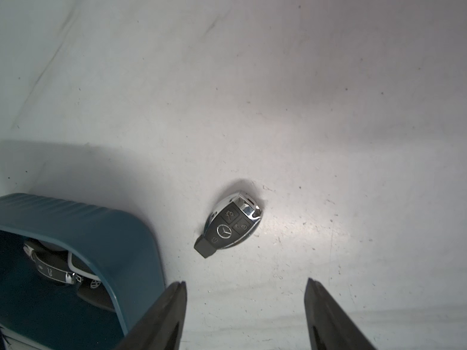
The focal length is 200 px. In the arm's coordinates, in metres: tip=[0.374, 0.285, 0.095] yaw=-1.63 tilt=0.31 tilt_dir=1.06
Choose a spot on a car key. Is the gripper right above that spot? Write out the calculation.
Car key: pixel (229, 227)
Where the gripper would land: (273, 213)
Error right in the picture ≈ -0.033 m
Error up in the picture ≈ -0.009 m
Picture right, in the arm's axes = (cos(yaw), sin(yaw)) = (cos(-1.63), sin(-1.63)) = (-0.059, -0.998)
Picture up, in the arm's axes = (-sin(yaw), cos(yaw)) = (0.998, -0.059)
Move = error right × picture right + error up × picture up = -0.033 × (-0.059, -0.998) + (-0.009) × (0.998, -0.059) = (-0.007, 0.033) m
Target = tip + move = (0.374, 0.285) + (-0.007, 0.033) = (0.367, 0.318) m
Distance to move = √((-0.007)² + 0.033²) = 0.034 m
Lined up (within 0.02 m)? 0.034 ≥ 0.02, so no
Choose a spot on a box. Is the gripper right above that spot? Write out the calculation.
Box: pixel (91, 222)
Where the gripper would land: (273, 213)
Error right in the picture ≈ -0.153 m
Error up in the picture ≈ -0.012 m
Picture right, in the arm's axes = (cos(yaw), sin(yaw)) = (cos(-1.63), sin(-1.63)) = (-0.059, -0.998)
Picture up, in the arm's axes = (-sin(yaw), cos(yaw)) = (0.998, -0.059)
Move = error right × picture right + error up × picture up = -0.153 × (-0.059, -0.998) + (-0.012) × (0.998, -0.059) = (-0.003, 0.153) m
Target = tip + move = (0.374, 0.285) + (-0.003, 0.153) = (0.371, 0.438) m
Distance to move = √((-0.003)² + 0.153²) = 0.153 m
Lined up (within 0.02 m)? 0.153 ≥ 0.02, so no
